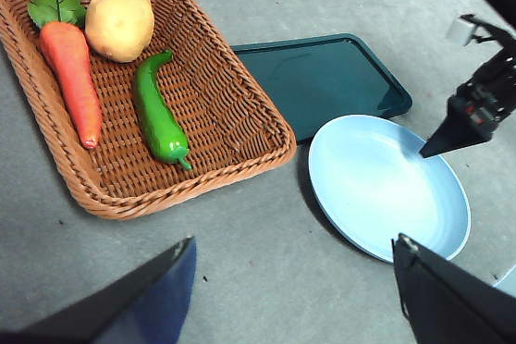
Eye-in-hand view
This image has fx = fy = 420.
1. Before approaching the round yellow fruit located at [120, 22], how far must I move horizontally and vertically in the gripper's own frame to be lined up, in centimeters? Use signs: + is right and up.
(-17.1, 5.7)
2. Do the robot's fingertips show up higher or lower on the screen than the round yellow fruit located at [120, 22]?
lower
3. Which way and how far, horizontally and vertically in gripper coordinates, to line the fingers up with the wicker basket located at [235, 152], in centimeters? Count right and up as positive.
(-6.3, -6.7)
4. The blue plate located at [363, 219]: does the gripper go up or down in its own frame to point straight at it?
down
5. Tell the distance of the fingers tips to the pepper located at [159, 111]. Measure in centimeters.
29.5
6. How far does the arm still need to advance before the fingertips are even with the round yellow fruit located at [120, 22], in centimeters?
31.7
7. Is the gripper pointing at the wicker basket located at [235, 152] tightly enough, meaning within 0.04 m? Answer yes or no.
no
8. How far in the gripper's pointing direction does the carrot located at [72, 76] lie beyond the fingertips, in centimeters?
26.6
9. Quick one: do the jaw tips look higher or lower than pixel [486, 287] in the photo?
higher
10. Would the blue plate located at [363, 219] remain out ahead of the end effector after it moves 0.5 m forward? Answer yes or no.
no
